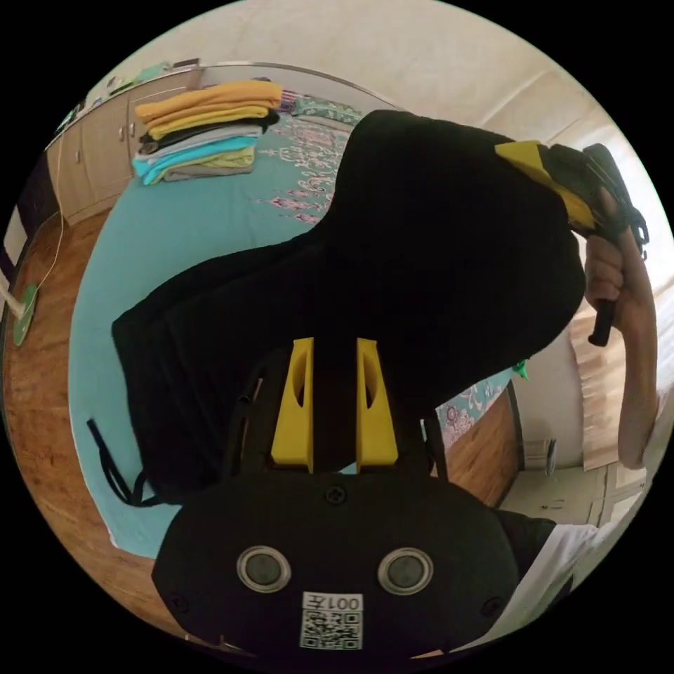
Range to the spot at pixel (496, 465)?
1146 mm
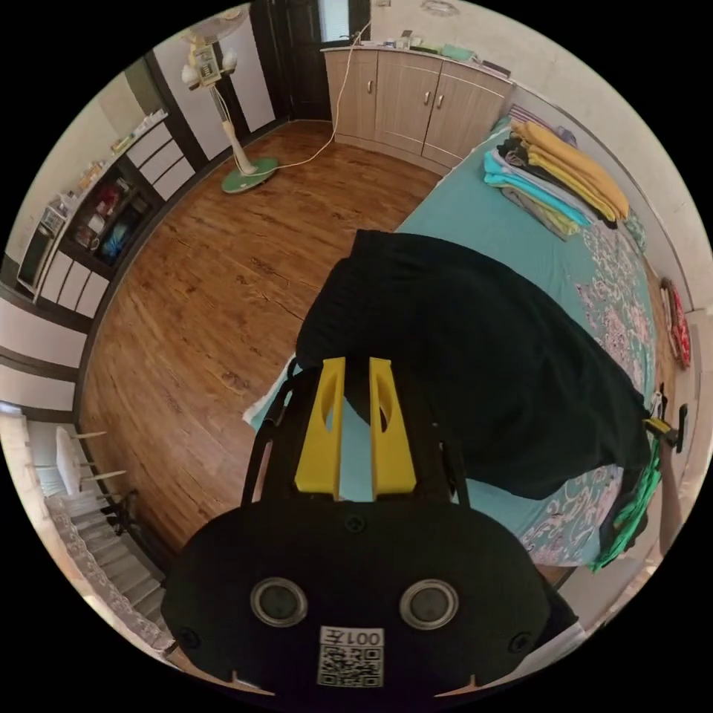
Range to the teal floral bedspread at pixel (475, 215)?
310 mm
